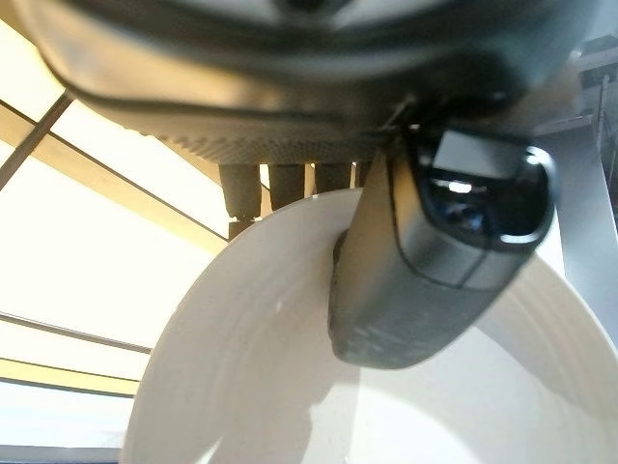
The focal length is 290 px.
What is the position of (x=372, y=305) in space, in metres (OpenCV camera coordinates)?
(0.012, 0.014, 0.070)

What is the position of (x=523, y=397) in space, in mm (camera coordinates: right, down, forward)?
(76, 58, 112)

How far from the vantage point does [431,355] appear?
8.0 centimetres

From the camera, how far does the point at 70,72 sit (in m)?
0.051

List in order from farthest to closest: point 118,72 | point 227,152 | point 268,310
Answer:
1. point 268,310
2. point 227,152
3. point 118,72

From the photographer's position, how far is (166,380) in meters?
0.085

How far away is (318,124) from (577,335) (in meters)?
0.127

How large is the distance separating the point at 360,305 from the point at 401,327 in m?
0.011

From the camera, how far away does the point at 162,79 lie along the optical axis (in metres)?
0.051

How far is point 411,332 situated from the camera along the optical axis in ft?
0.235

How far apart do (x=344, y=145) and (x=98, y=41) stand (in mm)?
48

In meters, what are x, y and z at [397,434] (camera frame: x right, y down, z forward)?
(0.027, 0.068, 0.106)

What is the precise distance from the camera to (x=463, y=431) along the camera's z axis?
107mm

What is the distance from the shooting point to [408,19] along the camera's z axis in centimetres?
4.6

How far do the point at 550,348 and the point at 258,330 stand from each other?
113mm

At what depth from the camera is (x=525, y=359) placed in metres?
0.118

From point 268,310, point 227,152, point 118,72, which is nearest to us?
point 118,72

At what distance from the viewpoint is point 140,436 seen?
7.9 cm

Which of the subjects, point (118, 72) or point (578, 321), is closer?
point (118, 72)

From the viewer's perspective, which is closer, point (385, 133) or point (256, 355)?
point (385, 133)

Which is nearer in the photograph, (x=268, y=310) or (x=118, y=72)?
(x=118, y=72)
